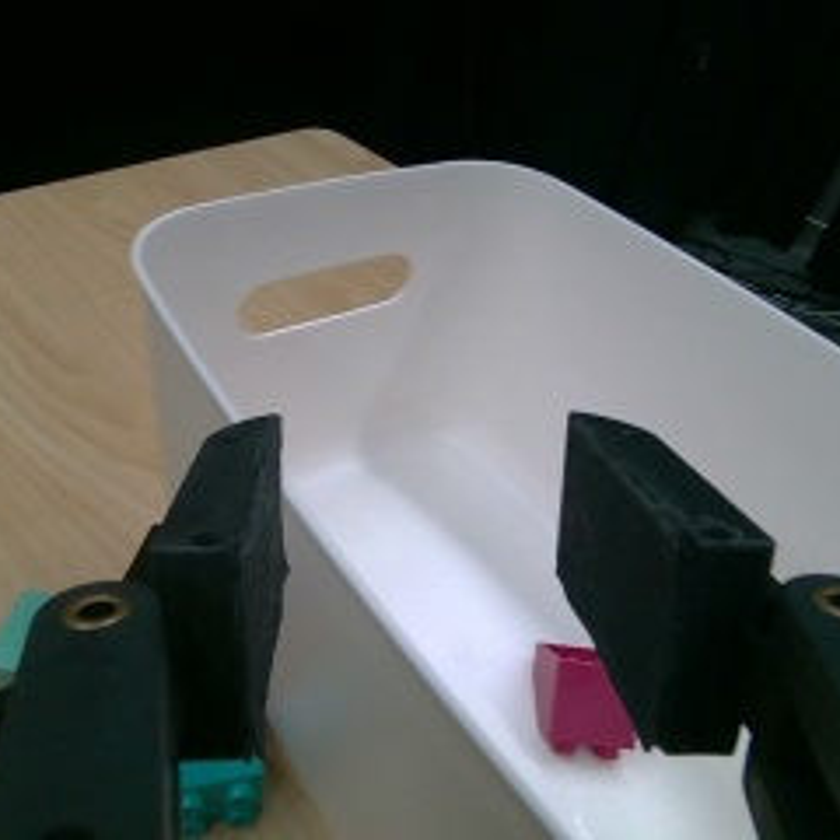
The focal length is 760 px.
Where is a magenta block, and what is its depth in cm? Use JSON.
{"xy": [579, 708], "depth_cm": 27.2}
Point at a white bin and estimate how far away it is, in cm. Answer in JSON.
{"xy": [554, 316], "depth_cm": 32.9}
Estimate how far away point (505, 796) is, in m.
0.129
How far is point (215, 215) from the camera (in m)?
0.264
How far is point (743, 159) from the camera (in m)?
2.086
